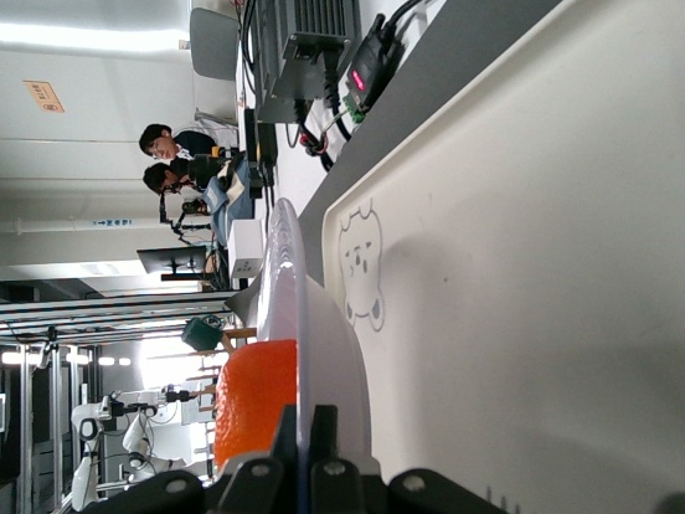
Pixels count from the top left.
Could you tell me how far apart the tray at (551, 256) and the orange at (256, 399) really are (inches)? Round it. About 5 in, straight-line.
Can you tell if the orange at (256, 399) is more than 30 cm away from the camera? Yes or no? no
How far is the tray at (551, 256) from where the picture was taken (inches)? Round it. It's about 7 in away.
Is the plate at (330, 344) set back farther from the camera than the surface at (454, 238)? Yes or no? no
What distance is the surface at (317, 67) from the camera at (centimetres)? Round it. The surface at (317, 67) sits about 44 cm away.
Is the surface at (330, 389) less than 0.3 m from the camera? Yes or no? yes
